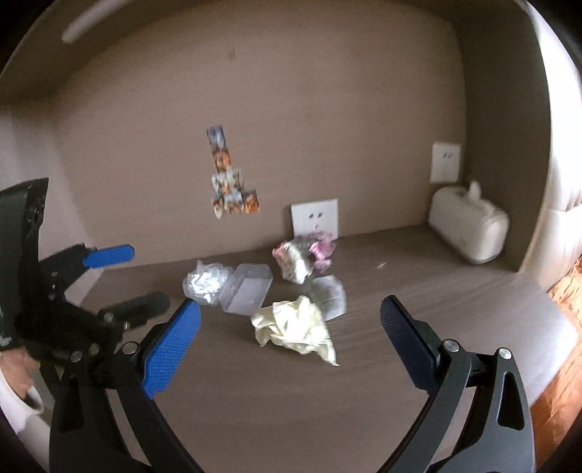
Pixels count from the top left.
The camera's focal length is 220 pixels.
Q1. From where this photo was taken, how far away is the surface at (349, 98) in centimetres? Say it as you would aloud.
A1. thirty-one centimetres

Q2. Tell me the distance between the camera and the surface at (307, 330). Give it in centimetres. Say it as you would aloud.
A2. twenty-three centimetres

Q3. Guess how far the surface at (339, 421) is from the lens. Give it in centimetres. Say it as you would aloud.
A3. sixteen centimetres

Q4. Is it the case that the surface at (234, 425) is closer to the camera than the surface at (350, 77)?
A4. yes

